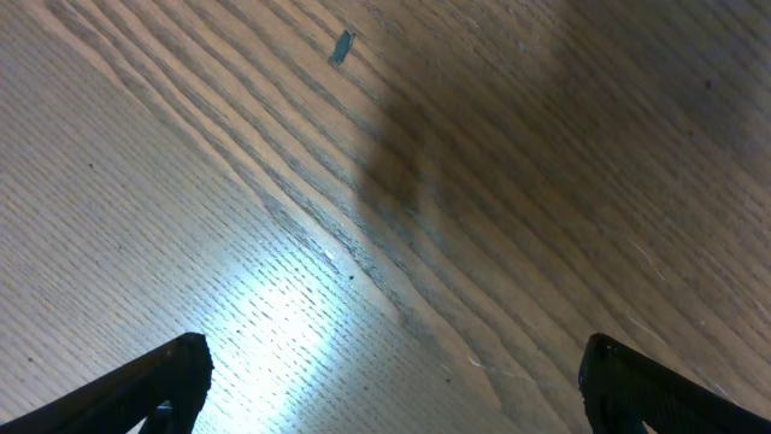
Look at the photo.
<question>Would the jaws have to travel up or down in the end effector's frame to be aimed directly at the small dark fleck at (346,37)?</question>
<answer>Up.</answer>
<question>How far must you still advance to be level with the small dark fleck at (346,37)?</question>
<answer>109 mm.</answer>
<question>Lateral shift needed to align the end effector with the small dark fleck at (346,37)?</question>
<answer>Left: 17 mm.</answer>
